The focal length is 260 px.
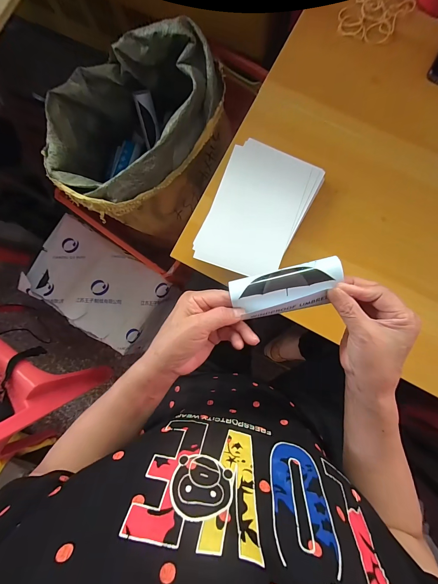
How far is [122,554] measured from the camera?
16.2cm

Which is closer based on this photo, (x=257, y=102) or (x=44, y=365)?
(x=257, y=102)

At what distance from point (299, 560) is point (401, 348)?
7.46 inches

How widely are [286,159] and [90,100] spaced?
0.44m

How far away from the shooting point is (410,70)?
0.40m

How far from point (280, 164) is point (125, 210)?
0.28 meters

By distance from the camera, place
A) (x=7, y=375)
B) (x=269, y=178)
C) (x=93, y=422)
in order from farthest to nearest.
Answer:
(x=7, y=375)
(x=269, y=178)
(x=93, y=422)

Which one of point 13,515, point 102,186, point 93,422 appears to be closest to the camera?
point 13,515

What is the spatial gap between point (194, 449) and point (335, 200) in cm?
37.9

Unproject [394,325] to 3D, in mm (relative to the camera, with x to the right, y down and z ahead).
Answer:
(170, 33, 252)

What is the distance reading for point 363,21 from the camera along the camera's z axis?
409mm

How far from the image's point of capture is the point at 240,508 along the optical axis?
0.20 m

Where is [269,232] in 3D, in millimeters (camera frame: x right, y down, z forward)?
(72, -85, 375)

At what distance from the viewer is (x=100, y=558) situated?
0.519 feet

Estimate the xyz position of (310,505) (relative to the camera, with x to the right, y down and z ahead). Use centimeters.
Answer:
(7.3, 17.1, 20.8)

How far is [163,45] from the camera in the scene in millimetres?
467

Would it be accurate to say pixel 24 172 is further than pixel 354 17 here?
Yes

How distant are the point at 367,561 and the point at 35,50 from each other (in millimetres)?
1267

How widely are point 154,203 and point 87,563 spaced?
0.58 m

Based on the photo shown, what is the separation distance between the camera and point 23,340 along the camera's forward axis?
1007 mm

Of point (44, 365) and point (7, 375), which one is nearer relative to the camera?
point (7, 375)

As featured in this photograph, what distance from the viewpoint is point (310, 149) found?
1.322ft

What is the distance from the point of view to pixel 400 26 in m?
0.40
